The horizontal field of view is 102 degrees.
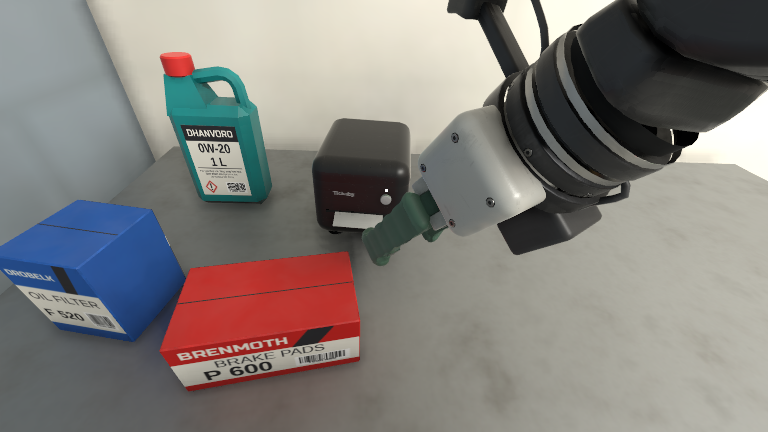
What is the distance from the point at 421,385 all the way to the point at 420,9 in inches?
23.96

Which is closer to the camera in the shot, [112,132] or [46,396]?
[46,396]

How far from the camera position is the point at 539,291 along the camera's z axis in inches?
15.89

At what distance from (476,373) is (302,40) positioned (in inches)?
24.50

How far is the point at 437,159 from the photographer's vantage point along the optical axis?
141 mm

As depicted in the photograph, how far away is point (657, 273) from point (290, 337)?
1.631 ft

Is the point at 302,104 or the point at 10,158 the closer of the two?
the point at 10,158

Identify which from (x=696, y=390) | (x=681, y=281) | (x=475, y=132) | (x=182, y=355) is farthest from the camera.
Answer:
(x=681, y=281)

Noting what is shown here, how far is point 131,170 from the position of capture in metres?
0.67

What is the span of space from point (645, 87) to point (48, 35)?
2.488 feet

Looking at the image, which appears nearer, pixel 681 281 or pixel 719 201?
pixel 681 281

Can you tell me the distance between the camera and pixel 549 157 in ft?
0.39

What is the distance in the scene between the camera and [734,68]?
71 mm

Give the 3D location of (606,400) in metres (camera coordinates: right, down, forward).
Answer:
(0.214, 0.177, 0.300)

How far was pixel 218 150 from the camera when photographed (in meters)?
0.45

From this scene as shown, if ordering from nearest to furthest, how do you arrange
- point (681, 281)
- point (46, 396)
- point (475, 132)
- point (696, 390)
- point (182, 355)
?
1. point (475, 132)
2. point (182, 355)
3. point (46, 396)
4. point (696, 390)
5. point (681, 281)

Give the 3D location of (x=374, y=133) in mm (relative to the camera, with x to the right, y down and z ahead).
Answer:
(-14, -121, 458)

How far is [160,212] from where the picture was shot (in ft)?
1.62

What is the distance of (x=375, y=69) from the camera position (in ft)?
2.08

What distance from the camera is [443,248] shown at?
0.46 meters

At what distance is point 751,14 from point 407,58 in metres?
0.62

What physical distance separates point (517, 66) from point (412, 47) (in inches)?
20.83

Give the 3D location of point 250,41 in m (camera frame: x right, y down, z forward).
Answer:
(-0.255, -0.333, 0.597)
